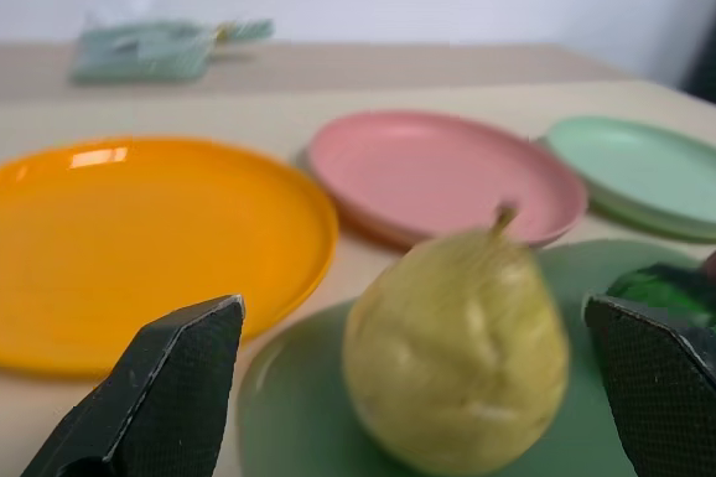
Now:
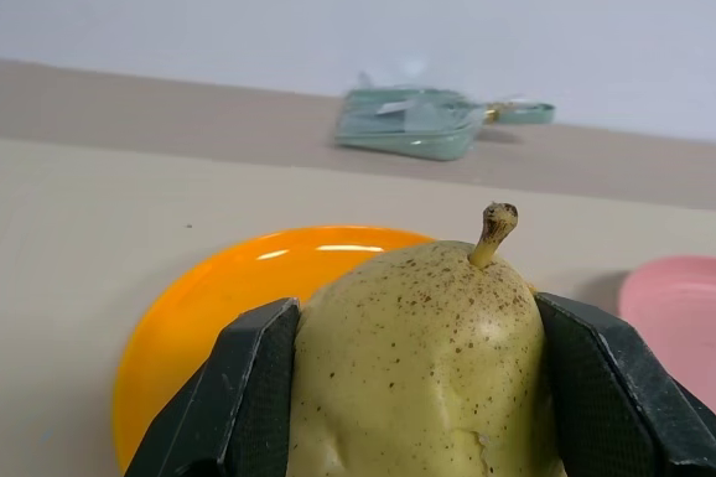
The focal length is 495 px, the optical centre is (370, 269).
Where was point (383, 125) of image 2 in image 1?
[118, 57]
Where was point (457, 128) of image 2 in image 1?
[189, 50]
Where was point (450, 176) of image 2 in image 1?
[190, 92]
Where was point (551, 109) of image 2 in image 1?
[271, 25]
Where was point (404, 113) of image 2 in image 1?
[137, 44]
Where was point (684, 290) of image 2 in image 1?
[371, 136]
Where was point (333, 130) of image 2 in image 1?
[70, 67]
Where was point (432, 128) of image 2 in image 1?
[166, 53]
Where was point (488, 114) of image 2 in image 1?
[216, 35]
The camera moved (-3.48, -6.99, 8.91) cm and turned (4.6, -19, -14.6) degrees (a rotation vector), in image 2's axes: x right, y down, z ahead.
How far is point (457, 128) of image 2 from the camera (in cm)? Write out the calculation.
Match in image 1: (189, 50)
Lens distortion: small
Corrected for the turn = (189, 50) rotated by (-4.6, 19, 14.6) degrees = (412, 89)
Disparity in x = 412 - 457 = -45 px
Pixels from centre = 412 - 370 = 42 px
Depth = (focal length * move right - pixels from centre * move ahead) / disparity = (495 * (-3.48) - 42 * 8.91) / (-45) = (-1722.6 - 374.22) / (-45) = -2096.82 / (-45) = 46.6 cm
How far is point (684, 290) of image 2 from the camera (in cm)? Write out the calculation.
Match in image 1: (371, 136)
Lens distortion: small
Corrected for the turn = (371, 136) rotated by (-4.6, 19, 14.6) degrees = (569, 197)
Disparity in x = 569 - 684 = -115 px
Pixels from centre = 569 - 370 = 199 px
Depth = (focal length * move right - pixels from centre * move ahead) / disparity = (495 * (-3.48) - 199 * 8.91) / (-115) = (-1722.6 - 1773.09) / (-115) = -3495.69 / (-115) = 30.4 cm
